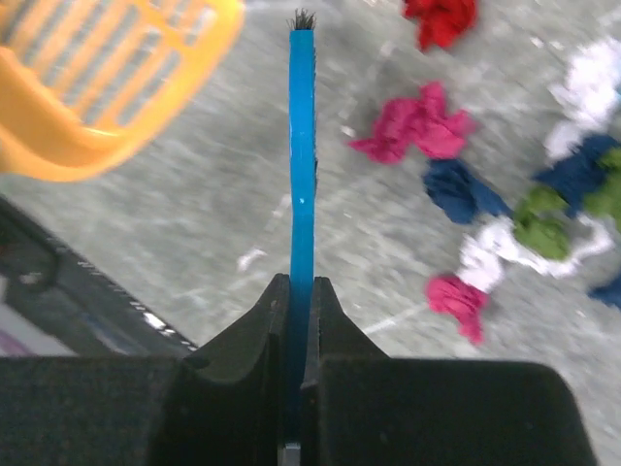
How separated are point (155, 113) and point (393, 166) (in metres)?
0.171

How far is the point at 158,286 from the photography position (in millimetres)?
395

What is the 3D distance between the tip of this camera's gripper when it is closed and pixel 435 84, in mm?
164

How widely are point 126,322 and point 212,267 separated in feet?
0.429

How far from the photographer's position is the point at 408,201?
0.952ft

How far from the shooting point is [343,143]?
289mm

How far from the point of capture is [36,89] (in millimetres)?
174

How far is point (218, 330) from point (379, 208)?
196 mm

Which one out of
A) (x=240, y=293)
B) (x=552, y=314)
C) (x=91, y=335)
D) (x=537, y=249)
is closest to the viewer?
(x=537, y=249)

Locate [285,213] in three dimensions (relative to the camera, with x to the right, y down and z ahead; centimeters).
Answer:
(-1.9, -1.5, 32.4)

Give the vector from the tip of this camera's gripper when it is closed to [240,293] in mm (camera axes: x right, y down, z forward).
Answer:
(-59, 35, 218)

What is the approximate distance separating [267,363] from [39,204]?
1.366 ft

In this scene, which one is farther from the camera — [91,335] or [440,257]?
[91,335]

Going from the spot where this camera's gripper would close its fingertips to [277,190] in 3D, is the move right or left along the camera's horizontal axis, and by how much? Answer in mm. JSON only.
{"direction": "left", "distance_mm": 22}

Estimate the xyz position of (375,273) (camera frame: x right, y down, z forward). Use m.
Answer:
(0.050, 0.030, 0.319)

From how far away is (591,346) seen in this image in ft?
0.942

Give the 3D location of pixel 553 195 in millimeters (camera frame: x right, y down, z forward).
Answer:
(145, -22, 246)

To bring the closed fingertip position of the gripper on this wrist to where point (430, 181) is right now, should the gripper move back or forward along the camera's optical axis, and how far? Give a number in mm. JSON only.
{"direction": "forward", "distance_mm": 124}

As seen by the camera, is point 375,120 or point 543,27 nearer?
point 543,27

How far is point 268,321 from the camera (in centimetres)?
9.9

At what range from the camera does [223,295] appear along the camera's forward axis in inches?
14.72

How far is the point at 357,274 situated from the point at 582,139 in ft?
0.565

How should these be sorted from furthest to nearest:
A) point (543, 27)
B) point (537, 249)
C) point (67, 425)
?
point (537, 249), point (543, 27), point (67, 425)

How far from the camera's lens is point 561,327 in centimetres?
28.9

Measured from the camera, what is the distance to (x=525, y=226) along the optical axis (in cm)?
25.6

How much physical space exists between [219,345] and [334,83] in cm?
22.9

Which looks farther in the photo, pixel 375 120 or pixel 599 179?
pixel 375 120
